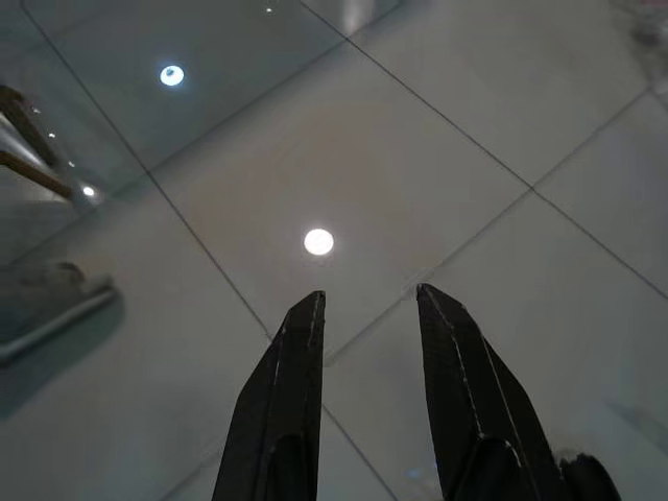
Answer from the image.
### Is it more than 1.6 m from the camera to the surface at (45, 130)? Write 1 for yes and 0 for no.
0

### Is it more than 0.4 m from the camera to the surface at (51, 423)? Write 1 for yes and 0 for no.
1

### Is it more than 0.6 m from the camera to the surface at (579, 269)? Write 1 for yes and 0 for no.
1

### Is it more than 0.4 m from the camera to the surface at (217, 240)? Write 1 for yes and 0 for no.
1

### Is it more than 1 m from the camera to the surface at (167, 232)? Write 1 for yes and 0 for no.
0

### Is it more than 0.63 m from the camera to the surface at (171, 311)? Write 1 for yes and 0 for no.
1

